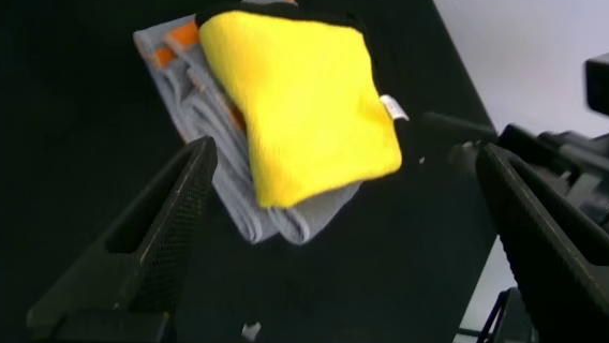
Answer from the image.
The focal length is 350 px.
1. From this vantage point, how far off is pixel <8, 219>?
Pixel <8, 219> sits about 0.200 m away.
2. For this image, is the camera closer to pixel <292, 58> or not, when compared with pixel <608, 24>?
Yes
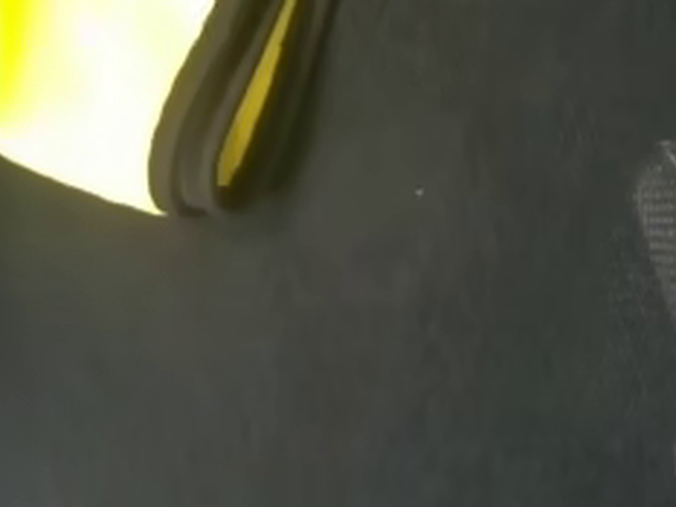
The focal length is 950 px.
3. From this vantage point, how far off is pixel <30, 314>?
Pixel <30, 314> sits about 0.315 m away.
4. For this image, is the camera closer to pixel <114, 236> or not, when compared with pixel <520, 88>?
No
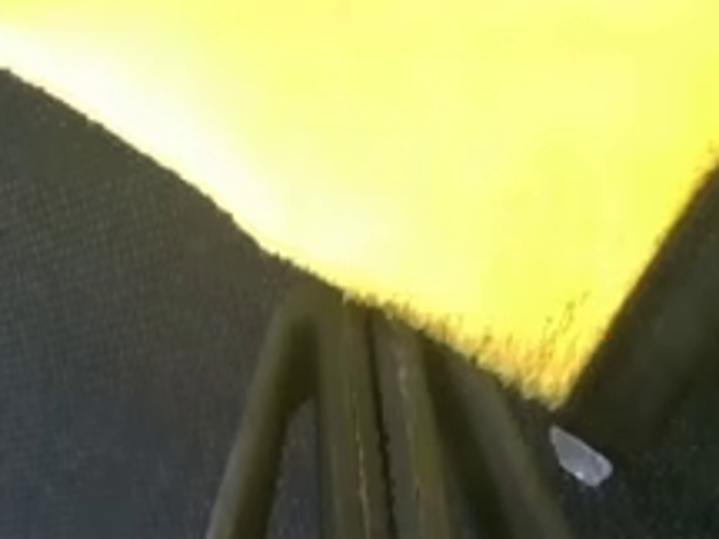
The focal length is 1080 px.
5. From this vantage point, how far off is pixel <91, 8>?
Pixel <91, 8> sits about 0.147 m away.
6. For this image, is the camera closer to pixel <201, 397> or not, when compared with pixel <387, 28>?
No
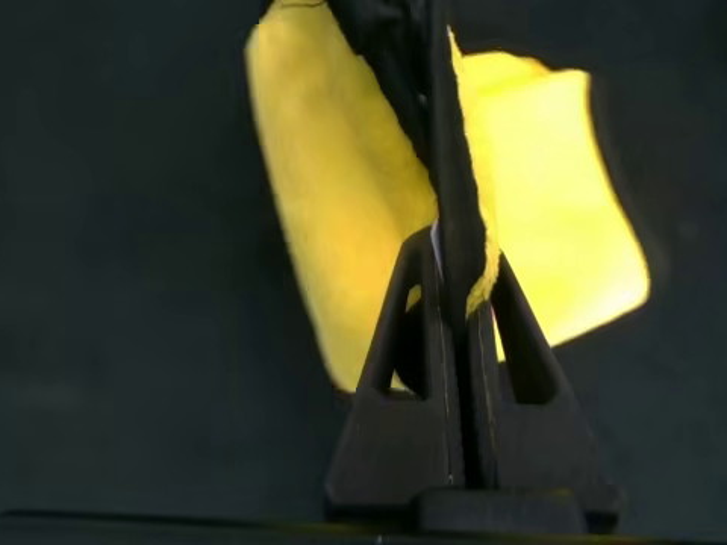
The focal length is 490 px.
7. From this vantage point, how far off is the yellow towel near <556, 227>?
The yellow towel near <556, 227> sits about 0.219 m away.
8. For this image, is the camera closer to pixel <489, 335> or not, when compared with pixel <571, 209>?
Yes
